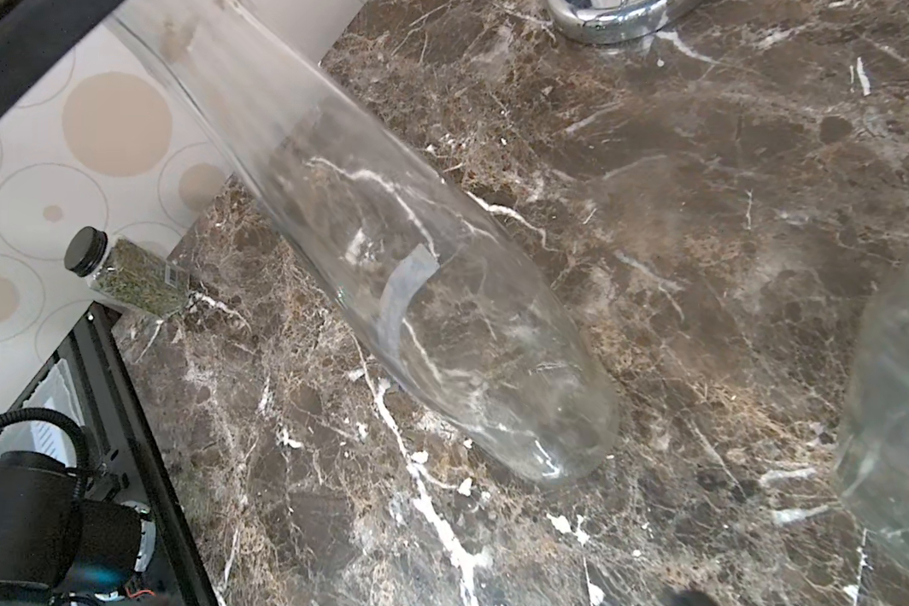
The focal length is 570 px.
Measured side to side, is the bottle at column 133, row 280 larger than 3.5 cm?
Answer:
yes
